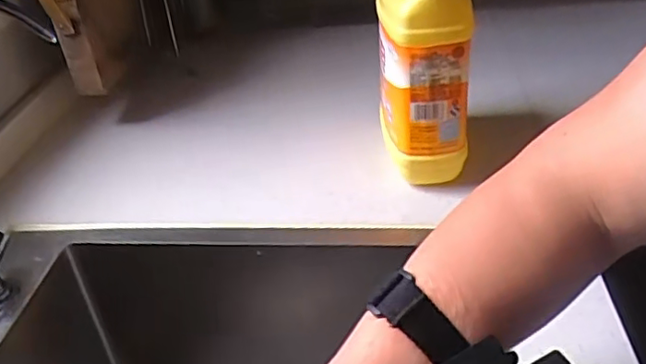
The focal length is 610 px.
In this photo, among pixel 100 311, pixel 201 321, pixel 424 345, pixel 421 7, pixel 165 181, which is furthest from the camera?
pixel 165 181

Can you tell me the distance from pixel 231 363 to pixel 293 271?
0.16 m

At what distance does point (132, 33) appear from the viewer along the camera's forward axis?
78.7cm

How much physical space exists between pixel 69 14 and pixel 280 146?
39.5 centimetres

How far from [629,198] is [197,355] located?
0.58 metres

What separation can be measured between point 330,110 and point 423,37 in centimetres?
48.5

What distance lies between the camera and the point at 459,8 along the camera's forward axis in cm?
51.3

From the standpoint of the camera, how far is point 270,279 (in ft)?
2.34

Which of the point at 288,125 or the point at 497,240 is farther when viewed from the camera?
the point at 288,125

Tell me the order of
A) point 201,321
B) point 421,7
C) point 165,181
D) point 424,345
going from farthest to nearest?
1. point 165,181
2. point 201,321
3. point 421,7
4. point 424,345

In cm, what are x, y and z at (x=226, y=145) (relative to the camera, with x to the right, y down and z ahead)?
(-14.9, -5.6, 92.8)

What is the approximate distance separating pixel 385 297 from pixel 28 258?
0.39 m

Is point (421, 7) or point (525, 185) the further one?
point (421, 7)

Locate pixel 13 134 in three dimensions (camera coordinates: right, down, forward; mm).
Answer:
(-425, -65, 806)

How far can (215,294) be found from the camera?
0.71 metres

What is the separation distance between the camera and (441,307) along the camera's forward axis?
0.30 m

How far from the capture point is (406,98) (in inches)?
21.40

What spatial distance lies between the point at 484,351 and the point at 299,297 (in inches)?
18.26

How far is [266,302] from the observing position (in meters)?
0.73

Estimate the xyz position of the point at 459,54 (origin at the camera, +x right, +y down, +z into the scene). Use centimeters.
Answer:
(11.6, -10.8, 52.2)

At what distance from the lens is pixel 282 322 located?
2.451 ft

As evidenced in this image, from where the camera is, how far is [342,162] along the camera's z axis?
1.02m

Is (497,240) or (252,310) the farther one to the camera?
(252,310)
